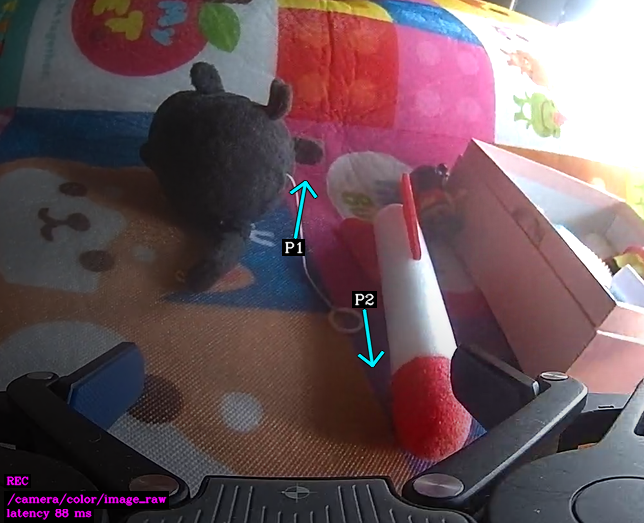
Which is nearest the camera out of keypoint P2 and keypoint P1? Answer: keypoint P2
